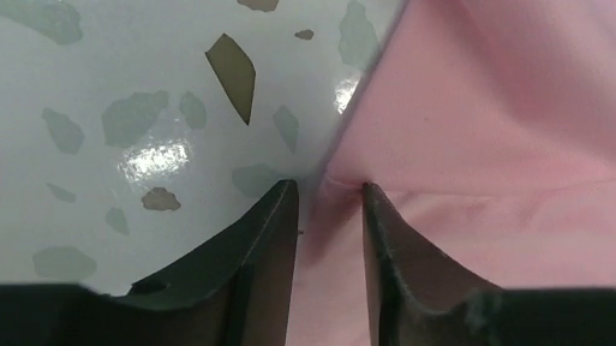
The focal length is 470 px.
Quick check: fingertips to the pink cloth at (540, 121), along the approach axis, how far? Around 1.6 cm.
How far do the fingertips need to slide left or right to match up with the pink cloth? Right: 6.8 cm.
